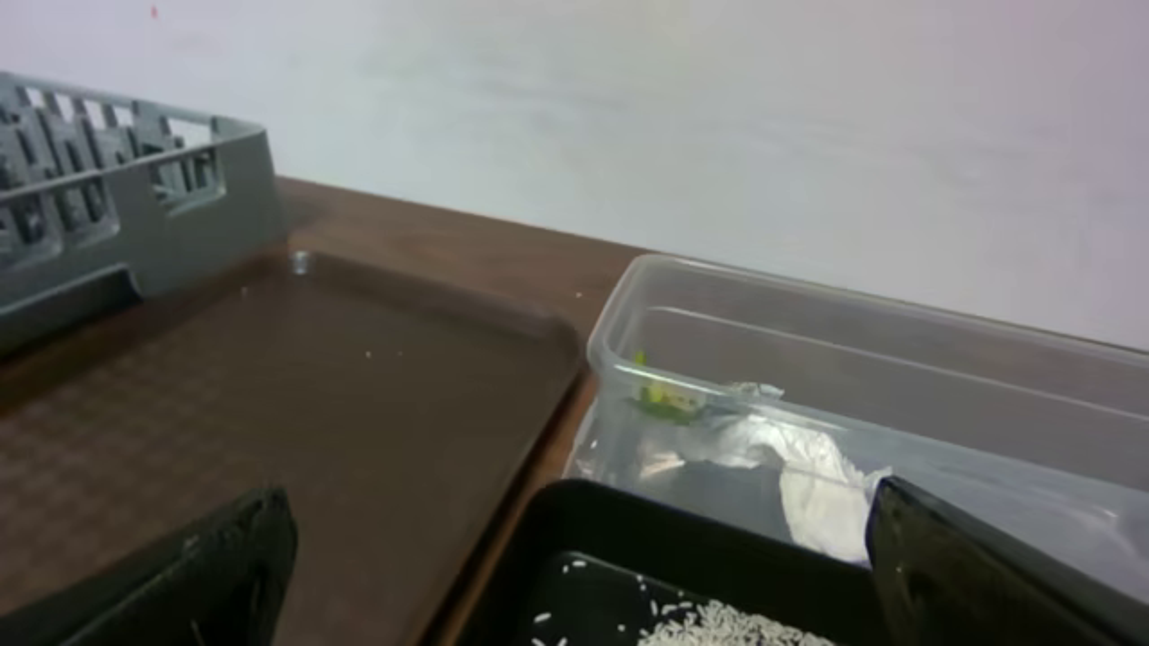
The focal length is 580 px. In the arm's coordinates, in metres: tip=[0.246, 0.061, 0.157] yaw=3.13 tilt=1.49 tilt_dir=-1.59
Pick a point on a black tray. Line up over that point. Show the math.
Black tray: at (593, 528)
Going straight down, the gripper lands: below the image
Error right in the image ≈ 0.022 m
Error up in the image ≈ 0.129 m
Image right, in the arm's axes = (cos(yaw), sin(yaw)) = (cos(3.13), sin(3.13)) = (-1.000, 0.012)
Image up, in the arm's axes = (-sin(yaw), cos(yaw)) = (-0.012, -1.000)
Move = error right × image right + error up × image up = 0.022 × (-1.000, 0.012) + 0.129 × (-0.012, -1.000) = (-0.024, -0.129) m
Goal = tip + move = (0.246, 0.061) + (-0.024, -0.129) = (0.222, -0.068) m
Distance to move = √((-0.024)² + (-0.129)²) = 0.131 m
Lined up already (within 0.02 m)? 0.131 ≥ 0.02, so no
